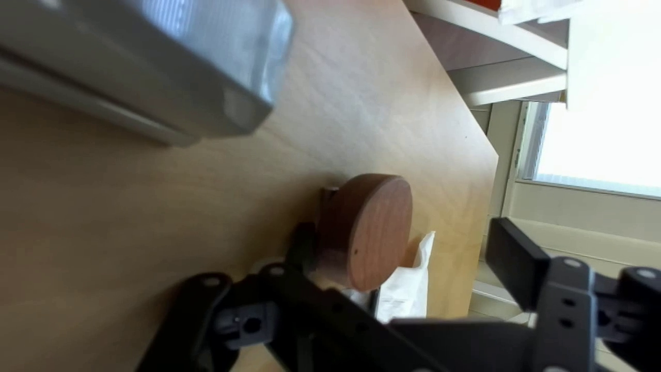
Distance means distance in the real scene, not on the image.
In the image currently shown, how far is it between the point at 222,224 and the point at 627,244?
1.19 meters

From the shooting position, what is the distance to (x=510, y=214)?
113.8 centimetres

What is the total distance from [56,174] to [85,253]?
20mm

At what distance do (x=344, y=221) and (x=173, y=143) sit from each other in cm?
7.0

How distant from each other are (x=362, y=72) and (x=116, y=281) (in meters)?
0.14

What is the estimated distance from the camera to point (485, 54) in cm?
41.0

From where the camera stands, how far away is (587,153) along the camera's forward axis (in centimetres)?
108.7

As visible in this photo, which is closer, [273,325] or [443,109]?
[273,325]

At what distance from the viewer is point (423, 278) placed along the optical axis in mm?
312

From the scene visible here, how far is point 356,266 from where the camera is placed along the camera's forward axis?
0.15m

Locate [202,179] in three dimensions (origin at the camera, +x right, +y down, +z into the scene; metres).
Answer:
(-0.040, -0.003, 0.115)

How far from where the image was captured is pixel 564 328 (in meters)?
0.08

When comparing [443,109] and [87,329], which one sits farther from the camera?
[443,109]

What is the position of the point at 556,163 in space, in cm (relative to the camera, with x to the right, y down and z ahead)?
(66.5, -7.6, 112.4)

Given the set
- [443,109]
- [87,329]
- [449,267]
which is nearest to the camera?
[87,329]

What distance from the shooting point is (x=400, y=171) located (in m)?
0.25

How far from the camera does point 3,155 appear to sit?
74 mm

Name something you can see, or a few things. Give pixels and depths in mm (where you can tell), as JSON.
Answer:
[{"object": "grey block", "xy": [155, 67]}, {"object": "brown disc", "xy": [380, 235], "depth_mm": 164}, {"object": "table", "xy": [129, 216], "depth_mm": 98}]
